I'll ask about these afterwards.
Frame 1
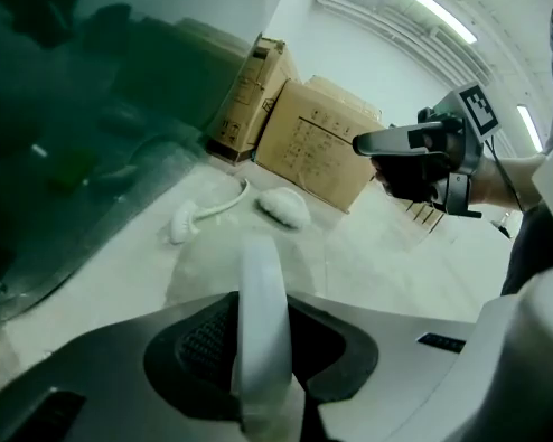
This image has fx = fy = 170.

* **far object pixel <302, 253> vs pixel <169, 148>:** pixel <302, 253>
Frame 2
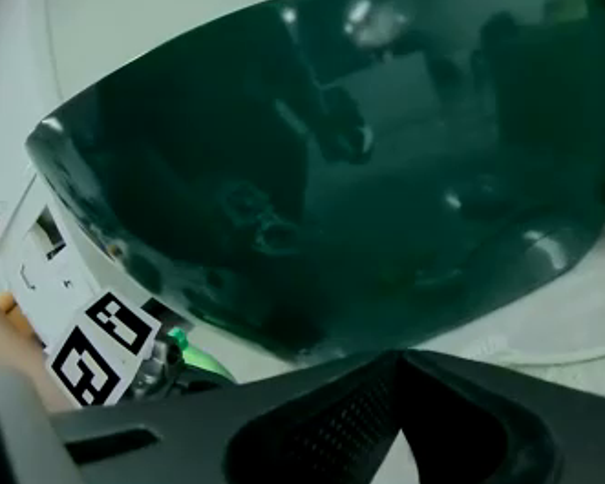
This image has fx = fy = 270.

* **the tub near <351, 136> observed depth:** 0.289 m
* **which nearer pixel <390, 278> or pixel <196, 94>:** pixel <196, 94>
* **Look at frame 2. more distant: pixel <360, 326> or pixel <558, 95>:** pixel <360, 326>
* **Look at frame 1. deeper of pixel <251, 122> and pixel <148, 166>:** pixel <251, 122>
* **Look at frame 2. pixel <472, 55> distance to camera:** 0.225 m
